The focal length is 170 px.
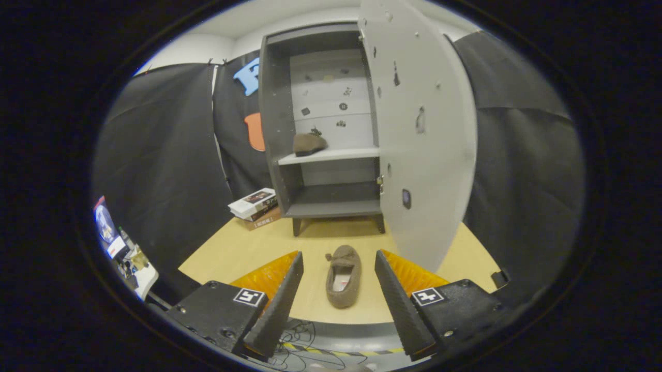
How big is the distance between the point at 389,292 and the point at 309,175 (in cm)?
73.0

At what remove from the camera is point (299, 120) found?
27.12 inches

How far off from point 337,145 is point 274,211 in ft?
1.484

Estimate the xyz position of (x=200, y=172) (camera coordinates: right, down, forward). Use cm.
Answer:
(-86.4, -14.6, 81.8)

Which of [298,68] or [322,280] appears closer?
[322,280]

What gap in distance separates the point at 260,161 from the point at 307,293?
856 millimetres

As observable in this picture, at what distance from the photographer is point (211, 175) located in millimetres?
898

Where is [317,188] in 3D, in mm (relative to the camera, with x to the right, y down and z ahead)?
(-87, -23, 758)

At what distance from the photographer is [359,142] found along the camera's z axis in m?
0.715

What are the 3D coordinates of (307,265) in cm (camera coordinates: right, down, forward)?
(-8.5, 24.4, 44.7)

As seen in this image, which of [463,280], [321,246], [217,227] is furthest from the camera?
[217,227]

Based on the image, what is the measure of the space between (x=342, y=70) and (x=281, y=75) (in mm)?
280

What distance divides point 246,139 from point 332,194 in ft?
2.231

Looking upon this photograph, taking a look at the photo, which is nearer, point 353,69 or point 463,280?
point 463,280

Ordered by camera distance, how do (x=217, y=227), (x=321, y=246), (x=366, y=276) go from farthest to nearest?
(x=217, y=227) > (x=321, y=246) > (x=366, y=276)

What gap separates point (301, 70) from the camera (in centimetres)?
57.9

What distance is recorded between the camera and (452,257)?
0.378 metres

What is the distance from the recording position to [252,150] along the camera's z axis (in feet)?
2.964

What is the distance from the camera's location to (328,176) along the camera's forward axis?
78.3 cm

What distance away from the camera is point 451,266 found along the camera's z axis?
1.130ft

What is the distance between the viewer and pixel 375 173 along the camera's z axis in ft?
2.484

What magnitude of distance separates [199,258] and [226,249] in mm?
138

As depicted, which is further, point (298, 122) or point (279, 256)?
point (298, 122)
